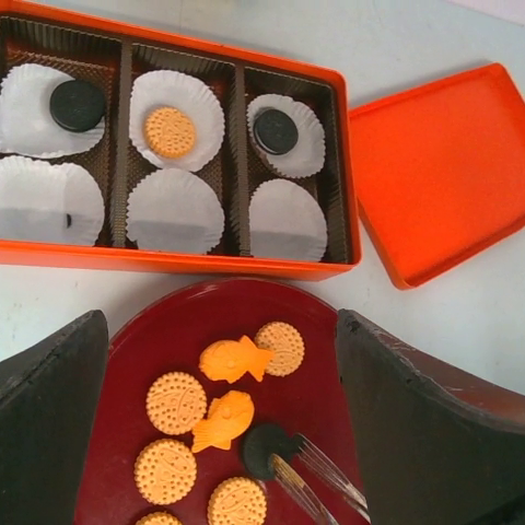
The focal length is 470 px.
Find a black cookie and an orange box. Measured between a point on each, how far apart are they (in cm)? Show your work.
Black cookie: at (264, 446), depth ≈ 39.5 cm
Orange box: at (153, 254), depth ≈ 35.6 cm
Gap in the image plane ≈ 18.3 cm
Depth gap = 39.5 - 35.6 = 3.9 cm
Straight-line distance = √(gap in the image plane² + depth gap²) = √(18.3² + 3.9²) = 18.7 cm
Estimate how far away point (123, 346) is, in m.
0.381
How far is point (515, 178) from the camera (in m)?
0.599
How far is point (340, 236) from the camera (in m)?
0.438
